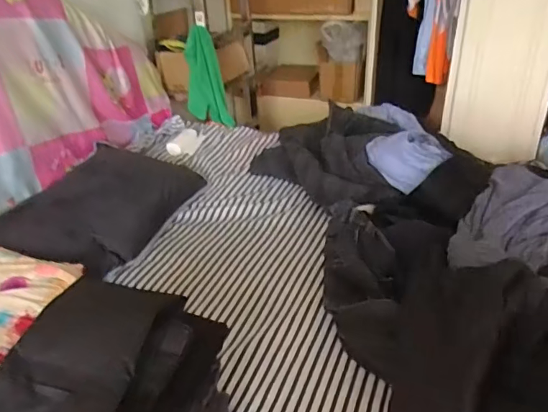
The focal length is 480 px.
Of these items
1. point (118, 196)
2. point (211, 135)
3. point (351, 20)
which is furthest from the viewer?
point (351, 20)

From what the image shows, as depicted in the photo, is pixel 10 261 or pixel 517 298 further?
pixel 10 261

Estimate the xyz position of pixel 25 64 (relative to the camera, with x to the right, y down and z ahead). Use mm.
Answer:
(-666, -379, 1277)

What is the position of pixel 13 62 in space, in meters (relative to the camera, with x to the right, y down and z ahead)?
(-0.681, -0.375, 1.245)

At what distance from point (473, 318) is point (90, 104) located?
129.4 centimetres

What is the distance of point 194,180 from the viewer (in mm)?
1440

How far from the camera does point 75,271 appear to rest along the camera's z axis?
101.6 centimetres

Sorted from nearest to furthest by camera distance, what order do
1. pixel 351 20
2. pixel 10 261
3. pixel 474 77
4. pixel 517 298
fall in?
pixel 517 298 → pixel 10 261 → pixel 474 77 → pixel 351 20

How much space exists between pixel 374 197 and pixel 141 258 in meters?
0.61

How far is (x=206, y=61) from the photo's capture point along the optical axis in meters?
1.71

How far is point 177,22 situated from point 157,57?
0.20 metres

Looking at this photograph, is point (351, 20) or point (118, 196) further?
point (351, 20)

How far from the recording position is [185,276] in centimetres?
117.0

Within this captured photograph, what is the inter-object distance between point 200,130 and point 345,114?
24.22 inches

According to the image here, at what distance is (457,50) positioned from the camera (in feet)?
6.33

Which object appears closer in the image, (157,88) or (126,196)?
(126,196)

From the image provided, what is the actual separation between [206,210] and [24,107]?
563 millimetres

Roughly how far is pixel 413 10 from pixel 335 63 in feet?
1.43

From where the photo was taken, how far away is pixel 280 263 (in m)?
1.20

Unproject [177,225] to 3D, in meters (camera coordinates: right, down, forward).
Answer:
(-0.265, 0.054, 1.312)

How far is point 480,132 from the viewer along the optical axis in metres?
1.99

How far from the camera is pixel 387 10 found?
1.97m

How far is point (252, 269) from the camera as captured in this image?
46.90 inches
